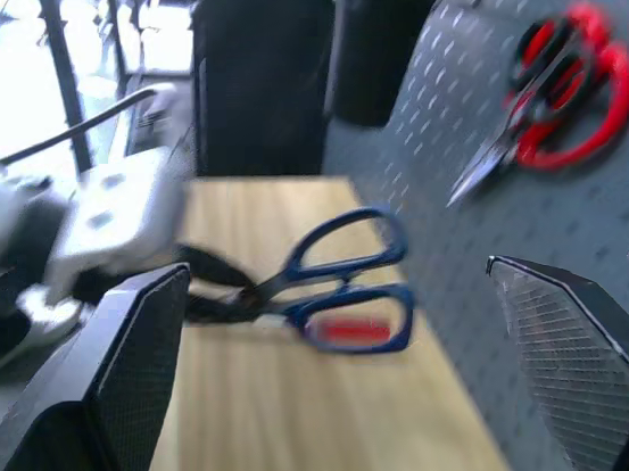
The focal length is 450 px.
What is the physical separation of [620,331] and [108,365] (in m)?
0.078

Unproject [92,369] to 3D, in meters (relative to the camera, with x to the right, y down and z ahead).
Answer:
(-0.032, 0.019, 0.063)

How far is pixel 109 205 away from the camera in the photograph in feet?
0.572

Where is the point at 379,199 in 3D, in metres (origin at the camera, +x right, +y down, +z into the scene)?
(0.074, -0.041, 0.522)

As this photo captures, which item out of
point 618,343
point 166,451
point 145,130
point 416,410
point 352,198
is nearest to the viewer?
point 618,343

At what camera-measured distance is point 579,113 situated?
25.4cm

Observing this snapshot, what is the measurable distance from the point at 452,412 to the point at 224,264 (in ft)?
0.731

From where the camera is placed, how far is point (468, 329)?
1.207 feet

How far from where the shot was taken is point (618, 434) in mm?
68

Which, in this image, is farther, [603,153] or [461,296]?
[461,296]

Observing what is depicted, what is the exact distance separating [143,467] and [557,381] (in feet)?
0.245

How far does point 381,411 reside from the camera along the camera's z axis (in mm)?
350

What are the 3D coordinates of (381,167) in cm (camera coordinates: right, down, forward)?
(7.6, -7.7, 51.5)

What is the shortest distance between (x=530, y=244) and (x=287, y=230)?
281mm

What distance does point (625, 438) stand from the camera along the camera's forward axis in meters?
0.066

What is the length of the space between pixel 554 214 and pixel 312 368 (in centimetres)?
21.5

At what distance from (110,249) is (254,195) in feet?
1.338

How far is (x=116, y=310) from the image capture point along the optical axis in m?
0.075

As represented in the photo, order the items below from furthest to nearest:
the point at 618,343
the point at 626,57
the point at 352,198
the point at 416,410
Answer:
the point at 352,198 > the point at 416,410 > the point at 626,57 > the point at 618,343

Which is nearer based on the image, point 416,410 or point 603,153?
point 603,153

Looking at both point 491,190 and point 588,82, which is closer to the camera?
point 588,82

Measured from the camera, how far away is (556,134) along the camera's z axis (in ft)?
0.883

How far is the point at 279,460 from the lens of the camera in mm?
310
